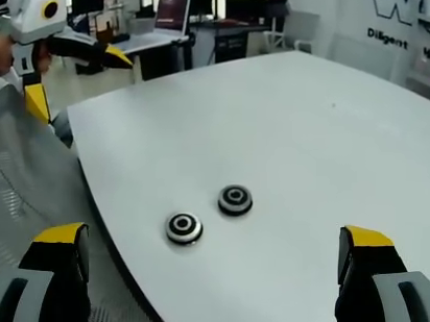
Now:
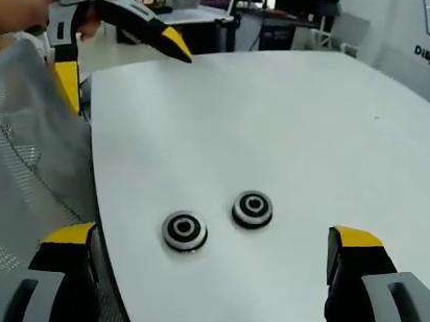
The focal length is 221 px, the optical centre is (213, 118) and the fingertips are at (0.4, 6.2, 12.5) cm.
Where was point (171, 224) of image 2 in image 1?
[172, 223]
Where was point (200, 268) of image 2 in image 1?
[201, 256]
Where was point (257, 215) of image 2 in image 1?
[239, 203]
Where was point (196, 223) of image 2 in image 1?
[192, 219]
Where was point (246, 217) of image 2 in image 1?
[231, 206]
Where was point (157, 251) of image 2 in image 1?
[162, 246]
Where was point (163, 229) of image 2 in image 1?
[165, 227]
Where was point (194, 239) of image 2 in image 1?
[192, 232]
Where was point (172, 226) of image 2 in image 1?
[173, 224]
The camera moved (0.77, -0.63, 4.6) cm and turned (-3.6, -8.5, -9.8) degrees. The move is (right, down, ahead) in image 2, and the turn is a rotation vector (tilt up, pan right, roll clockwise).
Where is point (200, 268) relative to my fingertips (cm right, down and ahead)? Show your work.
Same point in image 1: (201, 256)
Lens distortion: too large to triangulate
Depth ≈ 17.1 cm
Right of the camera ≈ -1.2 cm
Down from the camera ≈ 14.0 cm
From the fingertips = (right, down, depth) - fingertips = (-1.2, 14.0, 17.1) - (0.4, 6.2, 12.5) = (-1.6, 7.8, 4.6) cm
Between the fingers? no
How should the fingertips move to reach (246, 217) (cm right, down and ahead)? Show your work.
Same point in image 1: (231, 206)
Lens distortion: too large to triangulate
Depth ≈ 20.5 cm
Right of the camera ≈ 3.3 cm
Down from the camera ≈ 10.0 cm
From the fingertips = (right, down, depth) - fingertips = (3.3, 10.0, 20.5) - (0.4, 6.2, 12.5) = (2.9, 3.8, 8.0) cm
Between the fingers? no
